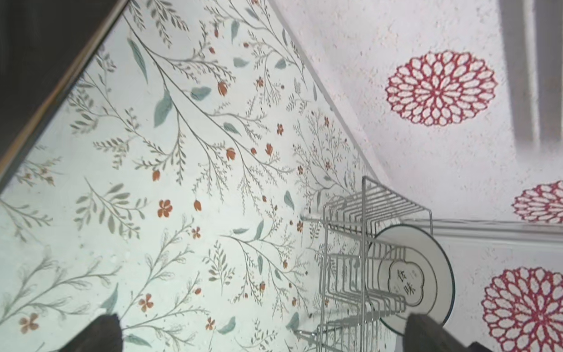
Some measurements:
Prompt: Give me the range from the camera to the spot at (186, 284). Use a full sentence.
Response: The spot at (186, 284) has a depth from the camera of 31.0 centimeters.

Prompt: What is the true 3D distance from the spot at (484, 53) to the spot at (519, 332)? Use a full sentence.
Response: The spot at (484, 53) and the spot at (519, 332) sit about 59.1 centimeters from each other.

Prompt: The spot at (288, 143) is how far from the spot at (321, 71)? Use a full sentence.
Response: The segment joining the spot at (321, 71) and the spot at (288, 143) has a length of 18.9 centimeters.

